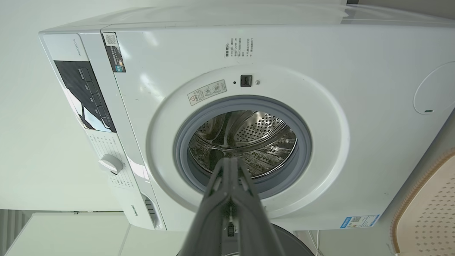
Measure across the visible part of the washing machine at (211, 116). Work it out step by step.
Actual size ≈ 80.9 cm
Edges: (76, 117), (448, 116)
Apparent size = √((448 - 76)² + (117 - 116)²) = 372 px
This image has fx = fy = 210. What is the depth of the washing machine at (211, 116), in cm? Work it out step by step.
Depth = focal length · actual size / apparent size = 210 · 80.9 / 372 = 45.7 cm
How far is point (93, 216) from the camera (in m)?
1.424
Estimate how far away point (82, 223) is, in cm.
138.1
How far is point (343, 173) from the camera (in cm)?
55.2
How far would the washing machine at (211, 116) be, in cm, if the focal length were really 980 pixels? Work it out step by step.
Depth = focal length · actual size / apparent size = 980 · 80.9 / 372 = 213.1 cm
